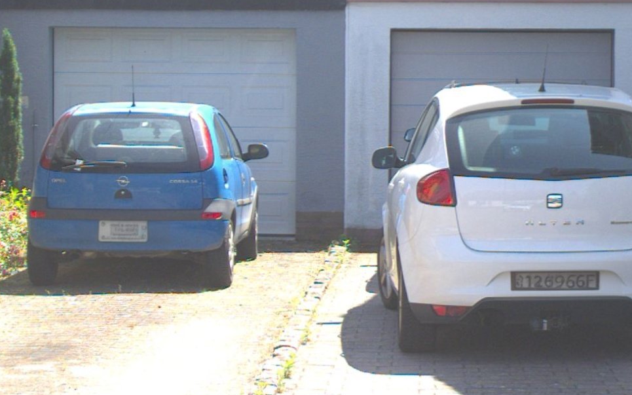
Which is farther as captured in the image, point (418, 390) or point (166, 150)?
point (166, 150)

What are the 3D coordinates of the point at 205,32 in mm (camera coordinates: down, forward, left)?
(-1654, 22650, 1116)

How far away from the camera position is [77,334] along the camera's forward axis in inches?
573

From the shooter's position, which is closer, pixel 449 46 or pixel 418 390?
pixel 418 390

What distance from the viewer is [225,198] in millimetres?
17413

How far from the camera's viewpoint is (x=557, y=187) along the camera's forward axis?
41.5 feet

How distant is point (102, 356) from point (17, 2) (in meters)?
9.68

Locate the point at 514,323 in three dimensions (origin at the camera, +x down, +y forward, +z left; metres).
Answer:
(0.72, 12.91, -1.14)

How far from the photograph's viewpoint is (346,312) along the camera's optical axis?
626 inches

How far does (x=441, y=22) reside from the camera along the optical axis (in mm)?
22161

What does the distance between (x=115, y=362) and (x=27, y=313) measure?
295 centimetres

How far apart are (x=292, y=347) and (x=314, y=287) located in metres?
4.03

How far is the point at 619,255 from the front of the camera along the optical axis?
12645 millimetres

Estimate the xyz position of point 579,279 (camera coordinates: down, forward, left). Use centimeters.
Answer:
(46, 1264, -149)

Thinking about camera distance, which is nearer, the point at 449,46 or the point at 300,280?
the point at 300,280

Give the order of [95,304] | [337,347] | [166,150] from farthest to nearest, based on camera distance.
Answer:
[166,150] → [95,304] → [337,347]

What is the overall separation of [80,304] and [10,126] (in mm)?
5320

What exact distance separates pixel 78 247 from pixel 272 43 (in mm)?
5708

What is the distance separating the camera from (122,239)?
1739cm

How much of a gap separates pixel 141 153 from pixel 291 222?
540cm

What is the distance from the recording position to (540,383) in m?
12.2

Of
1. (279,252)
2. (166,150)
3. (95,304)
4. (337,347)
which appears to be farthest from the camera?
(279,252)

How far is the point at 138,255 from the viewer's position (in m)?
17.5
